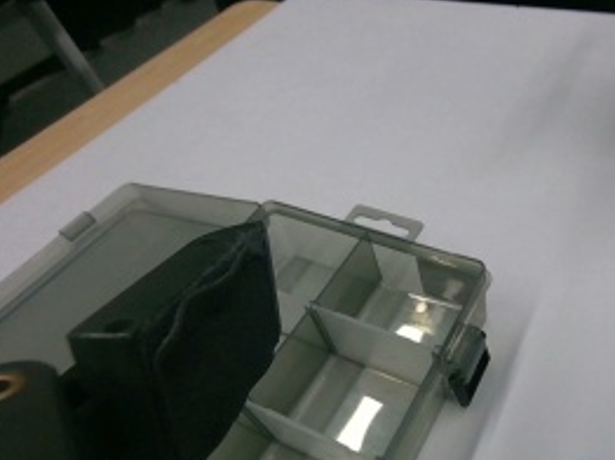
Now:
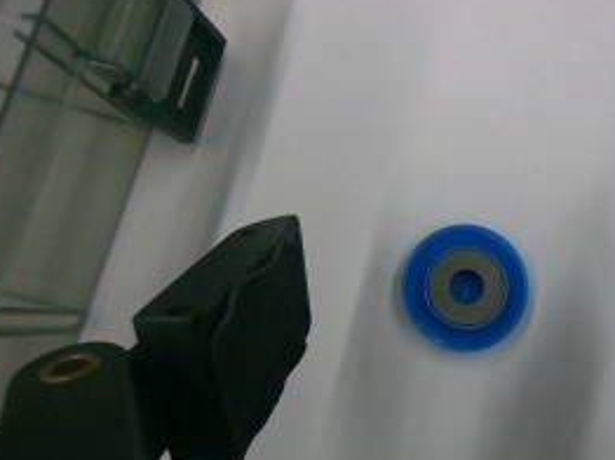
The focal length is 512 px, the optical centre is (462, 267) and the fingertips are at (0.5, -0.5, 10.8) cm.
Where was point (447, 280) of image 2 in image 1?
out of view
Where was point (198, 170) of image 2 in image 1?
[465, 424]
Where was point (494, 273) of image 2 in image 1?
out of view
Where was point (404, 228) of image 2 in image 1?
out of view
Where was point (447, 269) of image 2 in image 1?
out of view
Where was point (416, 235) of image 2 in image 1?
out of view
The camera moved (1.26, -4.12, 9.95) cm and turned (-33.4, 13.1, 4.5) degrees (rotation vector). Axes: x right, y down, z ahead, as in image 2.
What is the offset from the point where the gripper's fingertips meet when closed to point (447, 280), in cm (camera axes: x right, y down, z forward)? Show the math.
In image 1: out of view, so can't triangulate
Depth ≈ 11.9 cm
Right of the camera = (x − centre x) × depth ÷ focal length = (447 − 462) × 11.9 ÷ 512 = -0.3 cm
Down from the camera = (y − centre y) × depth ÷ focal length = (280 − 267) × 11.9 ÷ 512 = 0.3 cm
From the fingertips = (right, down, depth) − fingertips = (-0.3, 0.3, 11.9) − (0.5, -0.5, 10.8) = (-0.8, 0.8, 1.1) cm
Between the fingers? maybe
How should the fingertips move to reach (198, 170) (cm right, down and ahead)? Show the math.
In image 1: (465, 424)
Lens distortion: small
Without the rotation = (465, 424) rotated by (33.4, -13.1, -4.5) degrees = (343, 120)
Disparity in x = 343 − 198 = 145 px
Pixels from centre = 343 − 462 = -119 px
Depth = (focal length × move right − pixels from centre × move ahead) ÷ disparity = (512 × 1.26 − (-119) × 9.95) ÷ 145 = (645.12 − (-1184.05)) ÷ 145 = 1829.17 ÷ 145 = 12.6 cm
Right of the camera = (x − centre x) × depth ÷ focal length = (198 − 462) × 12.6 ÷ 512 = -6.5 cm
Down from the camera = (y − centre y) × depth ÷ focal length = (170 − 267) × 12.6 ÷ 512 = -2.4 cm
From the fingertips = (right, down, depth) − fingertips = (-6.5, -2.4, 12.6) − (0.5, -0.5, 10.8) = (-7.0, -1.9, 1.8) cm
Between the fingers? no
